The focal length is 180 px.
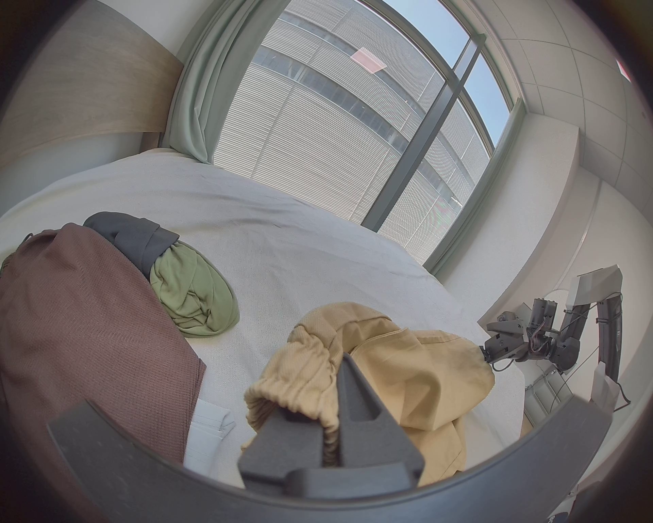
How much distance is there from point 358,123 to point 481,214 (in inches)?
65.18

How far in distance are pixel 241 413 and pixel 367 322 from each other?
0.15 m

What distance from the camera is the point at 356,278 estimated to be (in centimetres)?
50.3

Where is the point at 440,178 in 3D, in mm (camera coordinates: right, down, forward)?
(1090, -793, 1391)

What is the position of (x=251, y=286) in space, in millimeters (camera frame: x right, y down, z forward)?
(-123, 41, 276)

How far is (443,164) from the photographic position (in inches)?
51.79

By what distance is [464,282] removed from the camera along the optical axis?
1593 mm

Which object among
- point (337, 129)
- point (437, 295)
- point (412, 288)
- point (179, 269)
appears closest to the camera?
point (179, 269)

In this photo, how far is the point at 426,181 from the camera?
1.36m

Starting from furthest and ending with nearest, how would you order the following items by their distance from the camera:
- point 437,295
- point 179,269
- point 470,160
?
point 470,160 → point 437,295 → point 179,269

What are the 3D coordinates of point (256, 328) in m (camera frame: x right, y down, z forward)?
(-0.094, 0.090, 0.221)

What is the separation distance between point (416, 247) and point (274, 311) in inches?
73.64

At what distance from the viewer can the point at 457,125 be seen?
44.09 inches

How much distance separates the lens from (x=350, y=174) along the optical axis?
1240 millimetres

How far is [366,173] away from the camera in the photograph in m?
1.28

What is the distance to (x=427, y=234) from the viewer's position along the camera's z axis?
1.73 m

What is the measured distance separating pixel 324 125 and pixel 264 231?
971 millimetres

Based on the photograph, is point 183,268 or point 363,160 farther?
point 363,160

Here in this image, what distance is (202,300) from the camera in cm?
18.0

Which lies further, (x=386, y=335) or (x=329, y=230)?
(x=329, y=230)

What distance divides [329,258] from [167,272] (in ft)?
1.33

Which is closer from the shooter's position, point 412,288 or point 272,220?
point 272,220

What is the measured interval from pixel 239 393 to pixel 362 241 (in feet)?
2.82
